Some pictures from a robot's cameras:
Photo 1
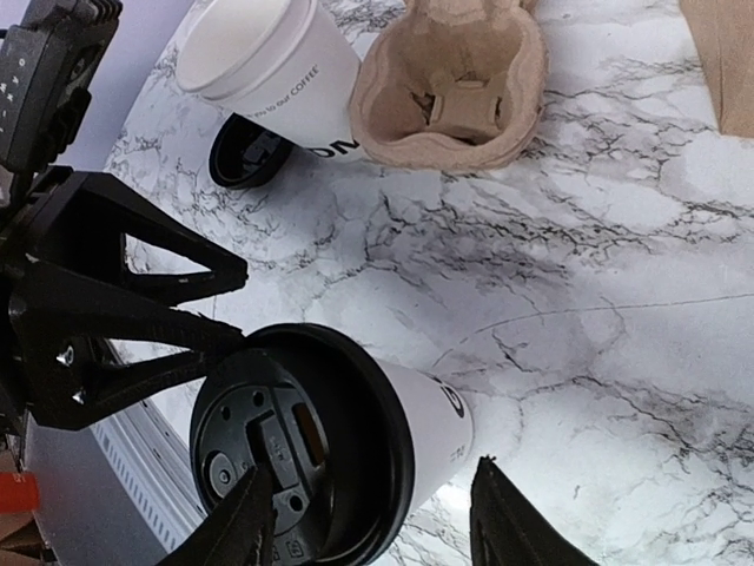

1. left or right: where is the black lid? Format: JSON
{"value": "left"}
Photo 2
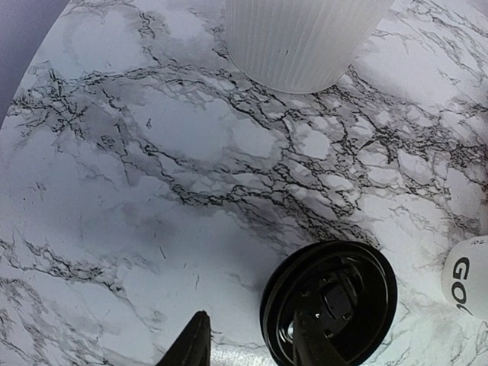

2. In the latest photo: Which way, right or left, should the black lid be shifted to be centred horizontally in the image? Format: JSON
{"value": "left"}
